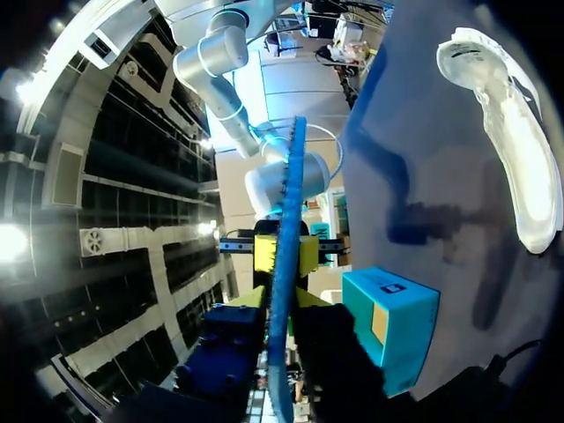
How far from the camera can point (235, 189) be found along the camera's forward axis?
2176 millimetres

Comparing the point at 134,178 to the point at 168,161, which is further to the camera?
the point at 168,161

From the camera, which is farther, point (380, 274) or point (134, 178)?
point (134, 178)

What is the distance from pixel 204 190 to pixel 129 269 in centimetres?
373.8

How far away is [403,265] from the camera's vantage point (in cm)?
42.8

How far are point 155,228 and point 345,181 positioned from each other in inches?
186.28

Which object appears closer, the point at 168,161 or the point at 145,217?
the point at 145,217

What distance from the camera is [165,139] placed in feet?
13.857

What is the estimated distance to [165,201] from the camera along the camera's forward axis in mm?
4386

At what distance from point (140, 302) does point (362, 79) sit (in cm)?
589.3

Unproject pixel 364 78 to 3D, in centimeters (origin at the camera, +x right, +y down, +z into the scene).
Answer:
(100.6, -164.2, 161.4)

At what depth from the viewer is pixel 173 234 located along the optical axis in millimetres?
4641

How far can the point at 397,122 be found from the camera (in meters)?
0.375

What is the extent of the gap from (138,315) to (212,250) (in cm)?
371.4

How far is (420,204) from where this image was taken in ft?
1.125

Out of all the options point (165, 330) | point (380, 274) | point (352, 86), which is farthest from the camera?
point (165, 330)

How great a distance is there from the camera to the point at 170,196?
455.2 centimetres

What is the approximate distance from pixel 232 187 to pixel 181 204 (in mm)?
3731

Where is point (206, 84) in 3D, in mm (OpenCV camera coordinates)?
(-187, -335, 359)

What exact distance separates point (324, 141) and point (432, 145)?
6.384ft

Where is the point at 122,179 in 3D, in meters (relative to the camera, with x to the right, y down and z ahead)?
(-3.501, -0.816, 2.987)

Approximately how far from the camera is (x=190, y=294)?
5026 mm

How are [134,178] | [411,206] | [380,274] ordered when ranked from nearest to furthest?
[411,206]
[380,274]
[134,178]
